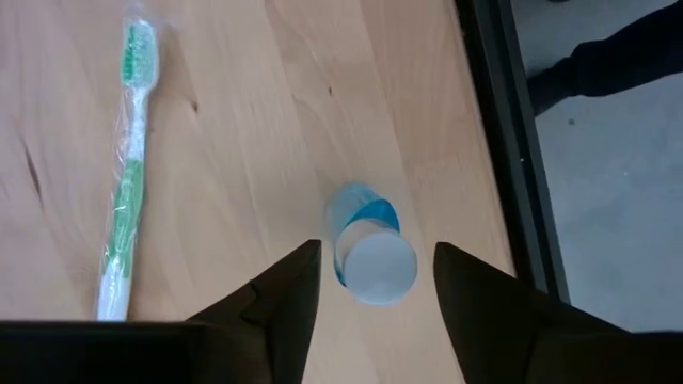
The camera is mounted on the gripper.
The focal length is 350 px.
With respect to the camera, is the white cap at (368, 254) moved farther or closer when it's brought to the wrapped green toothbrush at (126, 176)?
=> farther
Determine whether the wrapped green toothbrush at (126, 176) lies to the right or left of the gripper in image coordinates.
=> left
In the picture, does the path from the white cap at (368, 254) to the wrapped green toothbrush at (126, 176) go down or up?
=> up
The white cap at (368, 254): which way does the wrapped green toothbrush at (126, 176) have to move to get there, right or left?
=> right
